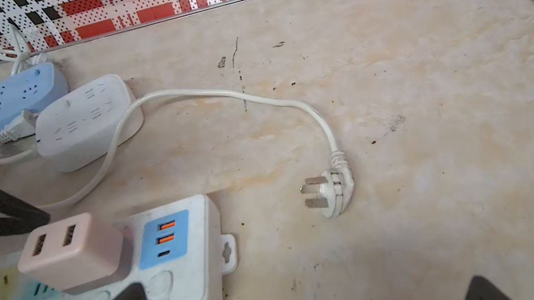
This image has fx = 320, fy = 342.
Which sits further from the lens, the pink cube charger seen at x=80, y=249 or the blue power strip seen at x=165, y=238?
blue power strip
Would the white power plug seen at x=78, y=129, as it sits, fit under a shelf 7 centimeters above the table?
yes
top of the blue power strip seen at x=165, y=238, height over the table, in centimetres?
3.1
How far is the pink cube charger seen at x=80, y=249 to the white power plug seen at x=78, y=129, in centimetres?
18.9
